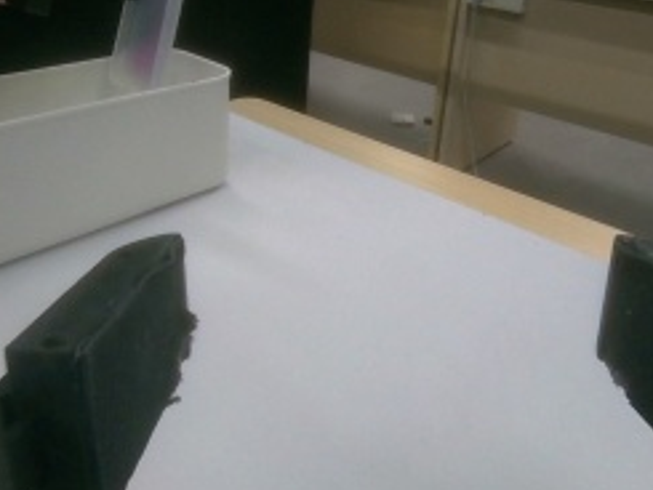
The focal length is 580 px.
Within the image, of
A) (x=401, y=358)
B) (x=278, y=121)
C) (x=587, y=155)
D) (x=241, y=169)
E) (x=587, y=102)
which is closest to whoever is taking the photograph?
(x=401, y=358)

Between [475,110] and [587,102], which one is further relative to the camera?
[475,110]

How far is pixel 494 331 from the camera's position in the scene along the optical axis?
344mm

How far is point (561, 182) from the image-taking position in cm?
210.3

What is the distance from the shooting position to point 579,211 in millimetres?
1917

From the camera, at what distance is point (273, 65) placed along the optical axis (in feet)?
4.846

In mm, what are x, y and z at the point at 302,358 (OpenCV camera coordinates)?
(-13, 62, 320)

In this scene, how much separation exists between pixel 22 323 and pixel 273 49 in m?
1.245

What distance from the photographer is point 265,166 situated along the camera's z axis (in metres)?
0.520

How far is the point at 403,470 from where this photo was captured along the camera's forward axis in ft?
0.861

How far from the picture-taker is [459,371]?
0.315 metres

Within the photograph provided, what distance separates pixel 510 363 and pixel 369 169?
252 mm

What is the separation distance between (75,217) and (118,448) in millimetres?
355

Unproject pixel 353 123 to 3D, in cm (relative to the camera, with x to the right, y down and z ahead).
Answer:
(11.6, -52.0, 246.9)

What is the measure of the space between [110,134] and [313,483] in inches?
10.28

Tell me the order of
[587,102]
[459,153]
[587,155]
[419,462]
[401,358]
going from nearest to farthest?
[419,462] → [401,358] → [587,102] → [459,153] → [587,155]

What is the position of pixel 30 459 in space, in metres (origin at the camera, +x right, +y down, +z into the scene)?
(-0.033, 0.024, 0.067)

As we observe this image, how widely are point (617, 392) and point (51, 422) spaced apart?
0.308 meters

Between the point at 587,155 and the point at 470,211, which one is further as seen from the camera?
the point at 587,155

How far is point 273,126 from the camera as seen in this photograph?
0.667m

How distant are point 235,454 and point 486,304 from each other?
0.182 m

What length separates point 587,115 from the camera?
5.413 feet

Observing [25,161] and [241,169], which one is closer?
[25,161]
